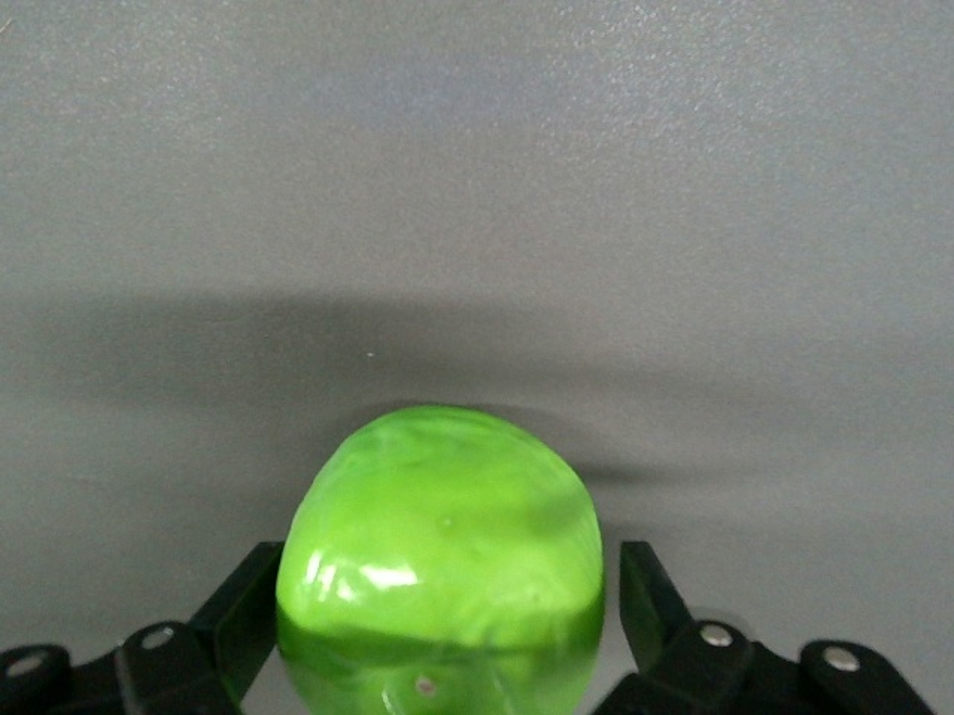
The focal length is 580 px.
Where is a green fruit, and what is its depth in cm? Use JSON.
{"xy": [441, 572], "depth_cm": 11.1}
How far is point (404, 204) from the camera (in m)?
0.153
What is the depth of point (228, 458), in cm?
17.0
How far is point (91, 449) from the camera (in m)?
0.171
